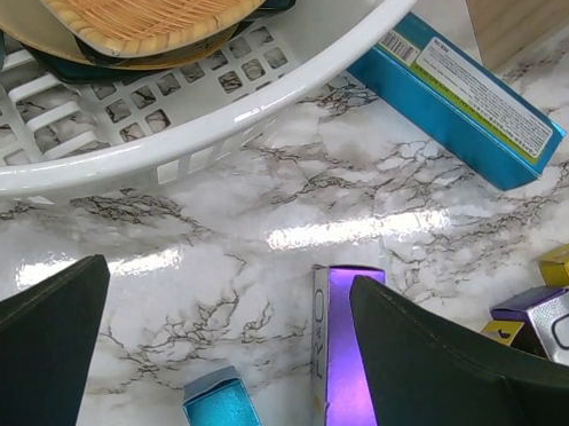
If the image gets a direction arrow showing which way the gripper must move to reach the orange woven wedge located at (134, 4), does it point right or left?
[A] left
[B] right
Answer: A
Taking rightward in the camera view as positive, is the sideways position of the orange woven wedge located at (134, 4) minus that of the gripper positive or negative?
[A] positive
[B] negative
Answer: B
